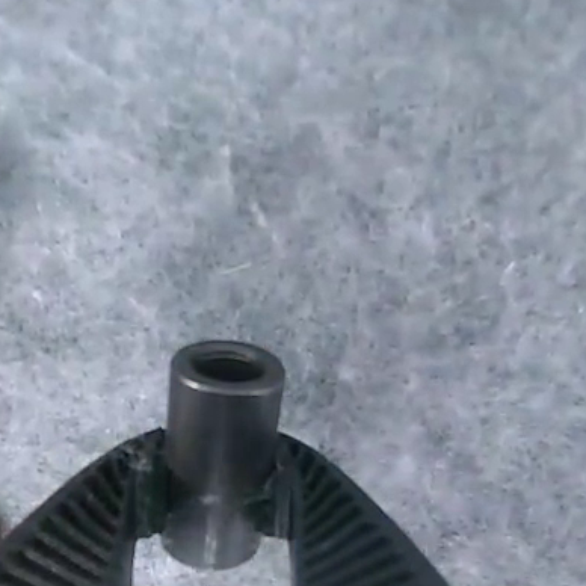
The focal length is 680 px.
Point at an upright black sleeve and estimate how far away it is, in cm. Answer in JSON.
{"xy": [224, 410], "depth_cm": 10.5}
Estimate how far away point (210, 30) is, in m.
0.126
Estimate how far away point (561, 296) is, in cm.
13.3
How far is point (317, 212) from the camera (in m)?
0.132
